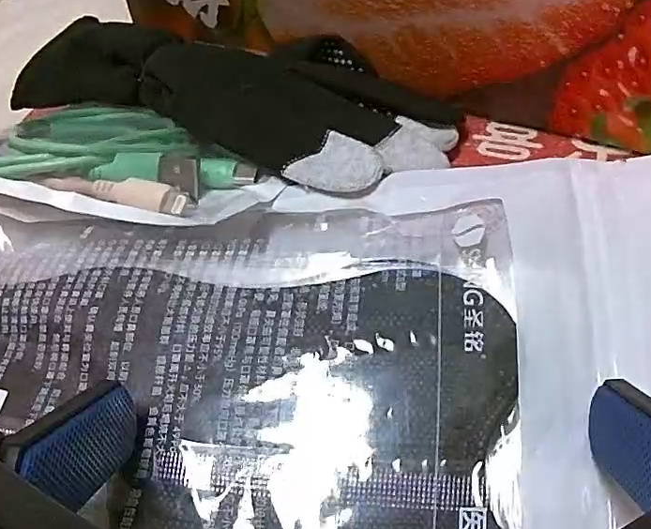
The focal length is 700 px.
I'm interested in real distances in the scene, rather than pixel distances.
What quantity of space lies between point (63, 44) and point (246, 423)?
22.1cm

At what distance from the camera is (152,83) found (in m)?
0.267

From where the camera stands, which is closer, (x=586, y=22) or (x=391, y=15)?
(x=586, y=22)

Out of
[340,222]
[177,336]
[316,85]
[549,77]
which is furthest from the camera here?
[316,85]

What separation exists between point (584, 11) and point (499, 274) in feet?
0.331

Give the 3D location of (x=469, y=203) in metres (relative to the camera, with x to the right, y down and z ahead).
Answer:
(0.040, -0.017, 0.193)

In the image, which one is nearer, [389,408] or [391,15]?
[389,408]

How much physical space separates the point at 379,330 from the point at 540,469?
4.9cm

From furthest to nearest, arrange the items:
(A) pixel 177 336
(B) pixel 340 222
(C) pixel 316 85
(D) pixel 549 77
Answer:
(C) pixel 316 85, (D) pixel 549 77, (B) pixel 340 222, (A) pixel 177 336

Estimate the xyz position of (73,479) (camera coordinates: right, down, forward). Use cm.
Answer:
(-4.2, 3.6, 10.8)

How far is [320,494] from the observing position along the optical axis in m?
0.142

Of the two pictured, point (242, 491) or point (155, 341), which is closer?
point (242, 491)

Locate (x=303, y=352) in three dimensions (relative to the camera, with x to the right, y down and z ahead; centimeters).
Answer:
(-0.5, 2.0, 16.1)

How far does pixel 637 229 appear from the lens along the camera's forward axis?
0.182 m

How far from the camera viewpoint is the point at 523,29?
8.87 inches

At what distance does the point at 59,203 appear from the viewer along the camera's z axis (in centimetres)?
20.6

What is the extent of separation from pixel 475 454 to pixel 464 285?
0.142 feet

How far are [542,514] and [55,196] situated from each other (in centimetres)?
16.5

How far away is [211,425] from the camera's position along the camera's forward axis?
153mm

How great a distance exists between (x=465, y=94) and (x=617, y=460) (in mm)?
177

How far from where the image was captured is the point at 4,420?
0.163 meters

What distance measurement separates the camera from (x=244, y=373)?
15.9 centimetres

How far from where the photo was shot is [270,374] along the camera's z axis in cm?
15.8
